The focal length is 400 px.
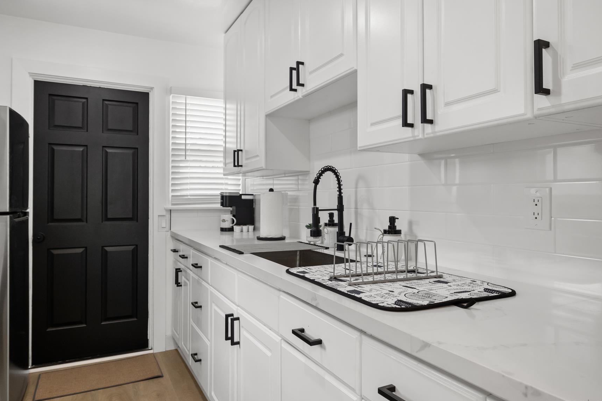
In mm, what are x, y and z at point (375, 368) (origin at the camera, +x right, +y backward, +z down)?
(163, -873, 369)

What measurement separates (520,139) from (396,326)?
80 centimetres

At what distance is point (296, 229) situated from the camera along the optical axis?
2709 millimetres

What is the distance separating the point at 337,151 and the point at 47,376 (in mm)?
2540

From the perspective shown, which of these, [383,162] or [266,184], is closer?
[383,162]

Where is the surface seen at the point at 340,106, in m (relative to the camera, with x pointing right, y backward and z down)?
(0.21, -2.17, -0.51)

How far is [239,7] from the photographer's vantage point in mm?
2669

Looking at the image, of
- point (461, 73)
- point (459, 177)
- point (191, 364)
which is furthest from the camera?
point (191, 364)

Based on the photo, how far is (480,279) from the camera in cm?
132

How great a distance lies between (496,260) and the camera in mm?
1347

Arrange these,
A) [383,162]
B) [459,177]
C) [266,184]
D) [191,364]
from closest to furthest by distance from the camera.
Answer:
[459,177] → [383,162] → [191,364] → [266,184]

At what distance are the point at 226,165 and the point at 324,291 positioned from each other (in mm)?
2072

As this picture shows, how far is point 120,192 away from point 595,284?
3.07 m

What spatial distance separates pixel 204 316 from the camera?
7.55ft

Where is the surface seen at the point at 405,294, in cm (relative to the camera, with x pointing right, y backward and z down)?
(27, -105, 25)

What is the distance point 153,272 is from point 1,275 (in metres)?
1.23

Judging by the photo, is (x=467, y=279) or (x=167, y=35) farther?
(x=167, y=35)

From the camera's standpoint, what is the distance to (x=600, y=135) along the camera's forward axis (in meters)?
1.07

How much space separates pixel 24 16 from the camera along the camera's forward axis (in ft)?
9.32

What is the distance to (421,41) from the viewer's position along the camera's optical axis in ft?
4.03

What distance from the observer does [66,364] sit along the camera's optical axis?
296 centimetres

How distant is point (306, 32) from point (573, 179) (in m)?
1.30
